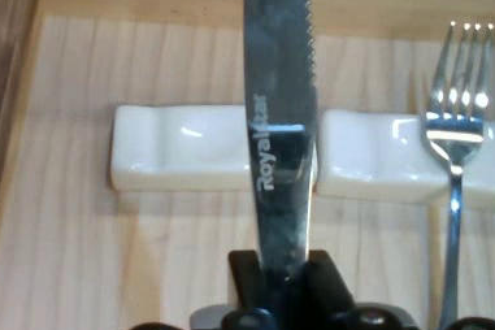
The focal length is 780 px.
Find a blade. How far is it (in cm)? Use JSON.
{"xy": [282, 99], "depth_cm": 15.9}
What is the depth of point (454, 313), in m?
0.379
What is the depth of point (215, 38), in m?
0.457
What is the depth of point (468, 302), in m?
0.385
